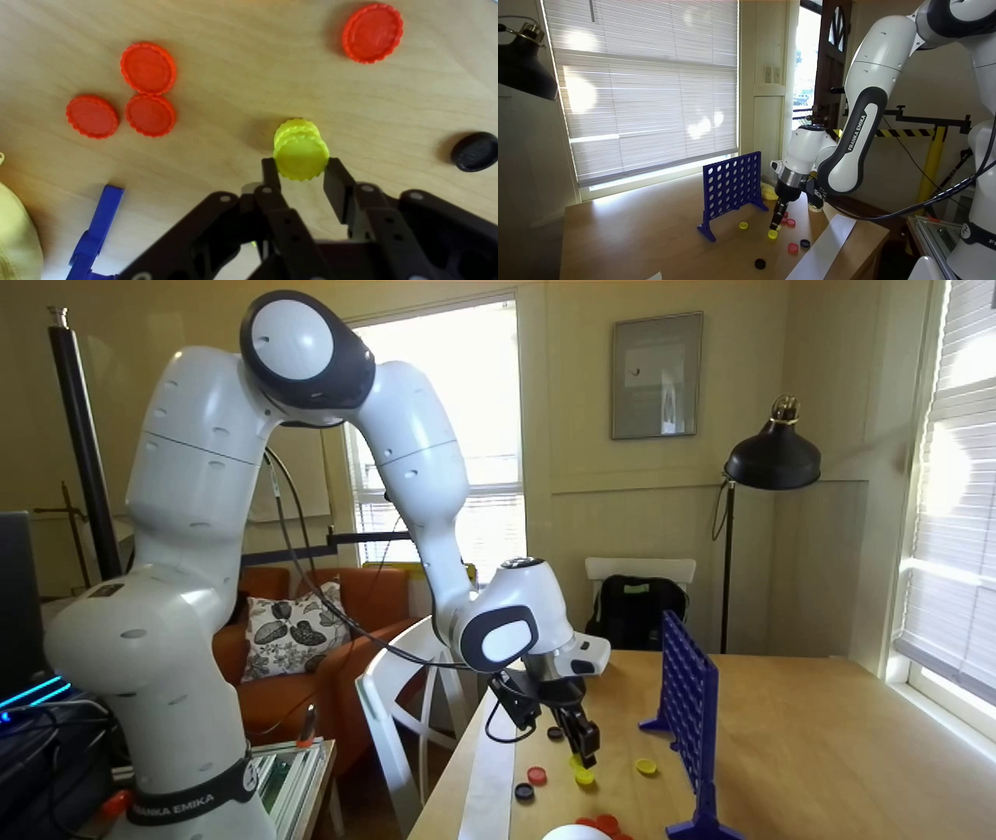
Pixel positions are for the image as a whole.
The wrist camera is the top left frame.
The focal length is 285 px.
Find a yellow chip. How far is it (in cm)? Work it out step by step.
Location: (302, 161)
Edge pixels: (274, 159), (323, 141)
Apparent size = sqrt((323 - 274)^2 + (159 - 141)^2) = 52 px
Real size: about 2.9 cm
Depth = focal length * real size / apparent size = 285 * 2.9 / 52 = 15.9 cm
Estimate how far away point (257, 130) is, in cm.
20.2
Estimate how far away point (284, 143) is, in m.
0.158
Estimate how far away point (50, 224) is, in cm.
26.5
